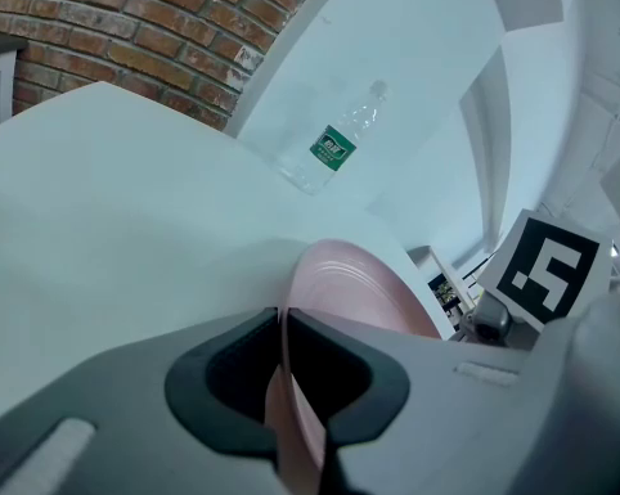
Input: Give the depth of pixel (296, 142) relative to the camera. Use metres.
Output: 0.349
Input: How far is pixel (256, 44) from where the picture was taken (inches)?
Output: 11.5
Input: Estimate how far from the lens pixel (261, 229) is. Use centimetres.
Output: 20.1
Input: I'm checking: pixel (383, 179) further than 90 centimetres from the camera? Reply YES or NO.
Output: NO
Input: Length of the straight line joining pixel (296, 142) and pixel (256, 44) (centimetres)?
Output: 28.0
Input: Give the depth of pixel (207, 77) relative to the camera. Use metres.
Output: 0.314
